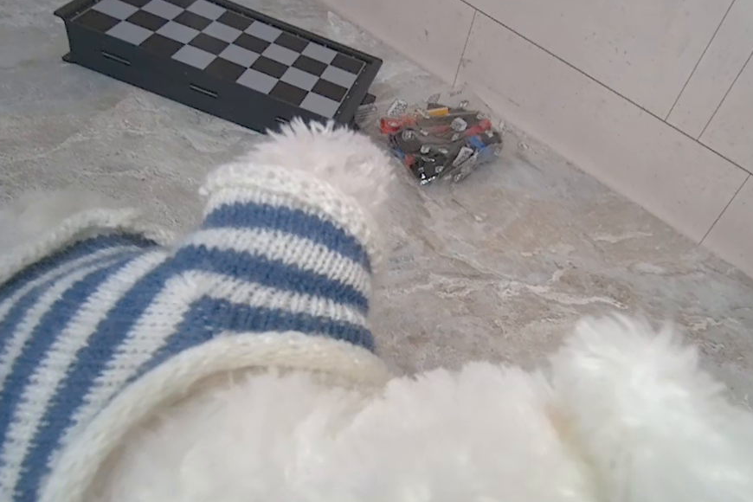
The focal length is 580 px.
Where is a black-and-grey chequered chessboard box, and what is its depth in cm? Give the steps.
Pixel: (156, 33)
Opposite edges: (71, 1), (356, 108)
Size in pixels = sqrt((356 - 71)**2 + (108 - 1)**2) = 304 px
True size ~ 25.0 cm
Distance = focal length * true size / size in pixels = 580 * 25.0 / 304 = 47.7 cm
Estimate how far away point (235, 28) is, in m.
0.54
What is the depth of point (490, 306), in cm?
45.8
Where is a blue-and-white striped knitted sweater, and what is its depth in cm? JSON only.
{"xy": [81, 329], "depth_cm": 12.8}
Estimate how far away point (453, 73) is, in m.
0.69
